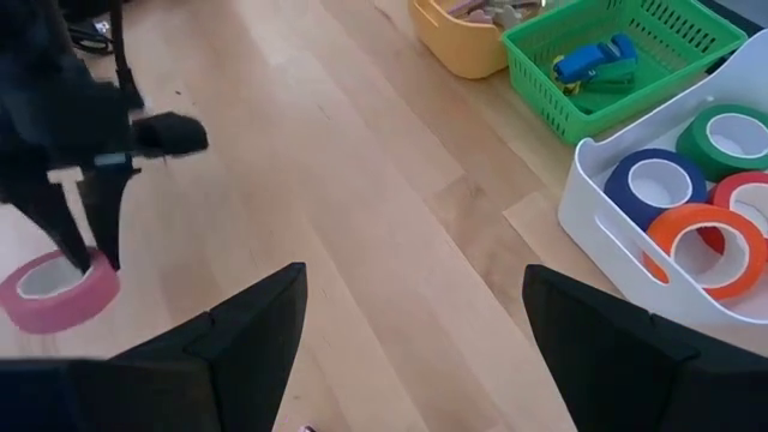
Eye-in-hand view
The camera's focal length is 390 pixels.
Query: After rotating the image a quarter turn to the left, would the pink tape roll at <52, 298> sit above or below the blue roll at <657, 181>?
Result: below
Query: Which way, left or right, would the blue roll at <657, 181> travel in the picture if someone kicked it straight at the pink tape roll at <52, 298>?
Result: left
Query: A scanner reads this picture one horizontal line at a time, beginning with the bottom line. Which of the pink tape roll at <52, 298> or the green roll at <724, 138> does it reach first?
Result: the pink tape roll
Query: Of the gripper's right or left sides in the wrist camera view, which one lacks the green roll at <724, 138>?
Result: left
Query: To keep the green roll at <724, 138> in view, which half of the photo should you cover, the right or left?
Result: left
